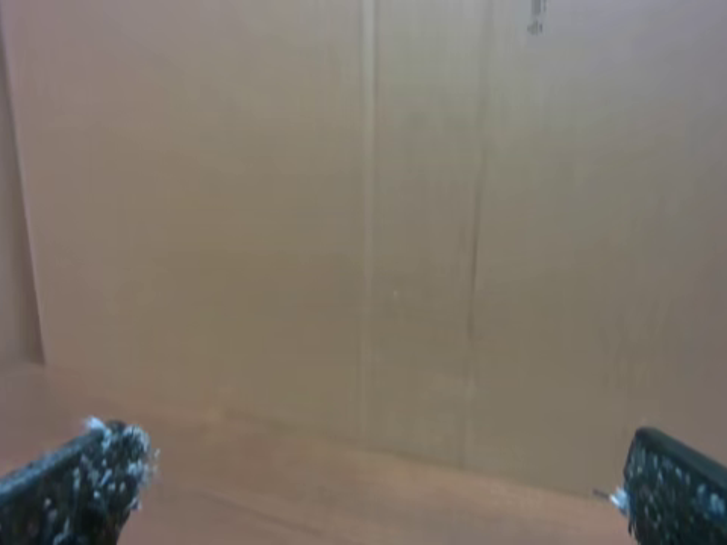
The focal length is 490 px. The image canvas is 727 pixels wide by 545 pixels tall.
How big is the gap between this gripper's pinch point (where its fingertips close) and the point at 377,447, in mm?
604

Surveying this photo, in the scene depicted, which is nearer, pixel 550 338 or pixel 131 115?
pixel 550 338

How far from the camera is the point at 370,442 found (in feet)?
2.206

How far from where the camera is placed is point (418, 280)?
23.49 inches

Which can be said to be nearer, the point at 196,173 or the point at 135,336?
the point at 196,173

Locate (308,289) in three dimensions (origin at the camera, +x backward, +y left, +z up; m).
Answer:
(-0.670, 0.074, -0.023)

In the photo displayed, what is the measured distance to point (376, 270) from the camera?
2.031ft

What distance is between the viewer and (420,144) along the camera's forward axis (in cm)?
56.3

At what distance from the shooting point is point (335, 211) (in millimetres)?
628

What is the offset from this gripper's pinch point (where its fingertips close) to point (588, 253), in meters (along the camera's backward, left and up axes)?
(-0.411, -0.233, 0.054)

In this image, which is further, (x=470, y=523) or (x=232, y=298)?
(x=232, y=298)

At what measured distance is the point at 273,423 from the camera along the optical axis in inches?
29.00

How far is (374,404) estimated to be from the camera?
2.157 feet

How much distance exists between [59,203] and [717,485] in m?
0.985

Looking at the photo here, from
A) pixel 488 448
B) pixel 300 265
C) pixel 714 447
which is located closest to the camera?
pixel 714 447

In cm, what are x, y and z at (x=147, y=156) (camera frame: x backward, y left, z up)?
(-75.0, 32.2, 17.4)

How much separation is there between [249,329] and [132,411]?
245mm

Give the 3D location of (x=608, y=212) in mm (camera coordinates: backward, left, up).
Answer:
(-491, -251, 62)

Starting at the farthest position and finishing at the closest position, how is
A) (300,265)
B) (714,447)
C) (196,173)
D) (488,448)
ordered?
1. (196,173)
2. (300,265)
3. (488,448)
4. (714,447)

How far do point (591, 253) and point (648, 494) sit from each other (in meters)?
0.466

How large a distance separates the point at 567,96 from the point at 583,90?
0.016 metres

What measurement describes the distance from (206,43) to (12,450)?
0.611 m

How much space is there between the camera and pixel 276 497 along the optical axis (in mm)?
576

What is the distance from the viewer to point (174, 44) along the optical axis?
0.688m

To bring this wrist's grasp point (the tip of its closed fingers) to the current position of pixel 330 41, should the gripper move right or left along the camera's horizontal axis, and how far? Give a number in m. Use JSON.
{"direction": "left", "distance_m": 0.043}

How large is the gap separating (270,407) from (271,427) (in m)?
0.028

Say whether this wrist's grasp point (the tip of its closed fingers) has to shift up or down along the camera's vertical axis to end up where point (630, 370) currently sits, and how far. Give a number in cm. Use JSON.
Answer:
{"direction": "down", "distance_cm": 7.0}
